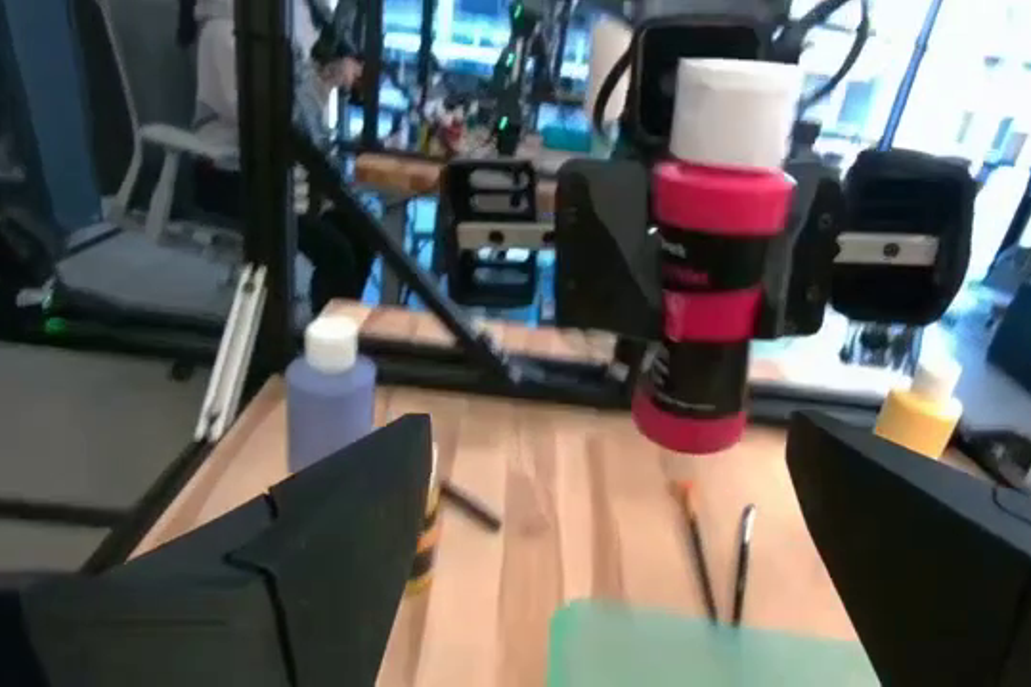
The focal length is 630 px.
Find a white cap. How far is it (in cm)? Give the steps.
Position in the image: (737, 94)
Opposite edges: (674, 107), (792, 119)
Size in the image = √((792 - 674)² + (119 - 107)²) = 119 px
Actual size ≈ 2.5 cm
Depth = focal length × actual size / size in the image = 630 × 2.5 / 119 = 13.2 cm
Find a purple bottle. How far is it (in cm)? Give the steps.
Position in the image: (329, 374)
Opposite edges: (288, 394), (374, 392)
Size in the image = √((374 - 288)² + (394 - 392)²) = 86 px
Actual size ≈ 4.6 cm
Depth = focal length × actual size / size in the image = 630 × 4.6 / 86 = 33.7 cm
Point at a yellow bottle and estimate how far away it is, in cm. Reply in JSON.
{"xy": [921, 410], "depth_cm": 44.8}
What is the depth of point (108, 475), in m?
1.592
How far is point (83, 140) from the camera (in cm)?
285.5
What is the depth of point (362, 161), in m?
1.529
